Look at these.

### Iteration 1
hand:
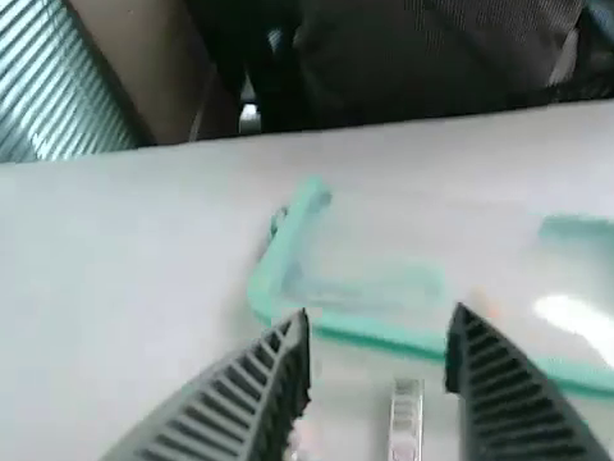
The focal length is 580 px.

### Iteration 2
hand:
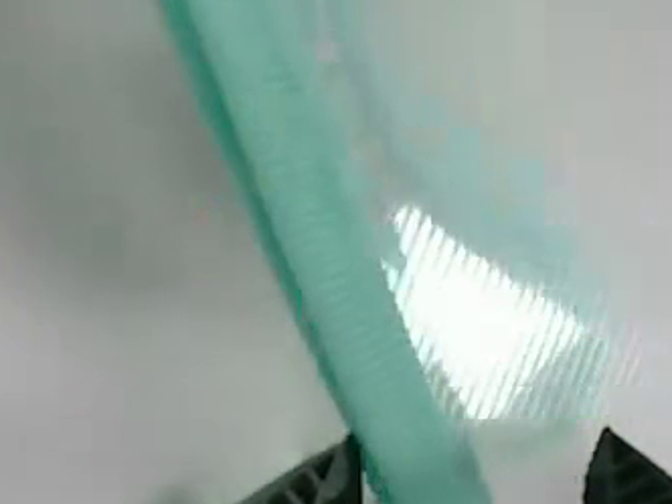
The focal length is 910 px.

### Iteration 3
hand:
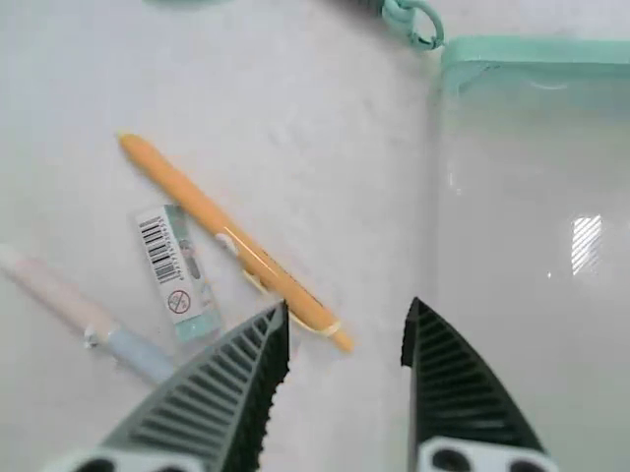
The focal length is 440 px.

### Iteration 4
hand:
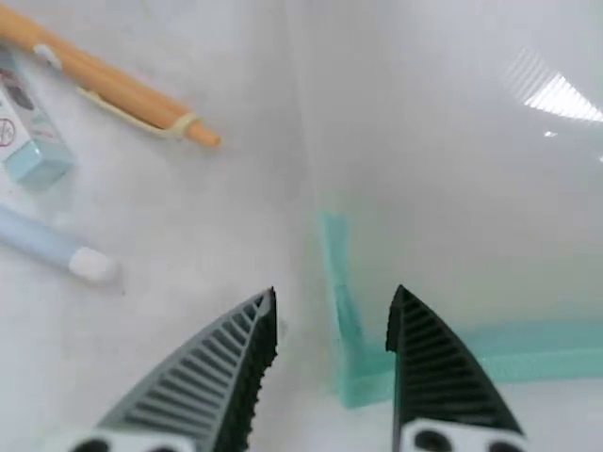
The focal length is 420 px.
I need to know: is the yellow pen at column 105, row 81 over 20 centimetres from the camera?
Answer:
no
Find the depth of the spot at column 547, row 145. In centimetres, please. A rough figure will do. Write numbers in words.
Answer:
fifteen centimetres
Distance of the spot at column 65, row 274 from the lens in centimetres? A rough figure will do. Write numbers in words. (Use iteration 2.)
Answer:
fifteen centimetres
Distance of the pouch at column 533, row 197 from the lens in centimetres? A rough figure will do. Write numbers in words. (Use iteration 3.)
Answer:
eighteen centimetres
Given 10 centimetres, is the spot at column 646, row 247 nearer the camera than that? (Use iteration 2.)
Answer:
no
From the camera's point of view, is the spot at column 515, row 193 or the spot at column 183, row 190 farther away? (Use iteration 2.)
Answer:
the spot at column 515, row 193
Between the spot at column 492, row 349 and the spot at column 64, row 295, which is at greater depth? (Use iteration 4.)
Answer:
the spot at column 64, row 295
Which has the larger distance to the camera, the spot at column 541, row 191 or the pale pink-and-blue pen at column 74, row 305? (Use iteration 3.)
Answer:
the pale pink-and-blue pen at column 74, row 305
